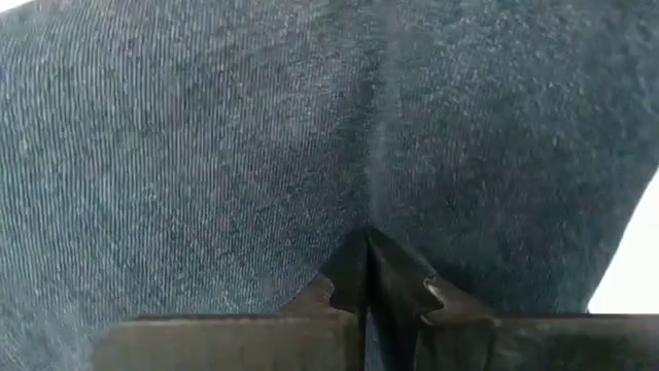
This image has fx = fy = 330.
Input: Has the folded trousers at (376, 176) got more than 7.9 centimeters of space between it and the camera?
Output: yes
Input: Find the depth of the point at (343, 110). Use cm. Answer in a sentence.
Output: The point at (343, 110) has a depth from the camera of 10.0 centimeters.
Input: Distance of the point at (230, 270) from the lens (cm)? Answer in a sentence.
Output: Relative to the camera, the point at (230, 270) sits at a depth of 10.7 centimeters.
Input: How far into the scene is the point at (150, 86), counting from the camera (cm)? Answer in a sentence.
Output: In camera coordinates, the point at (150, 86) has a depth of 9.5 centimeters.
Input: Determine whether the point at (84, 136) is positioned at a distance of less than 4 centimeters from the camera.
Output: no
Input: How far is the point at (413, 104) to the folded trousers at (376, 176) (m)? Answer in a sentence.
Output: The straight-line distance between the point at (413, 104) and the folded trousers at (376, 176) is 0.024 meters.
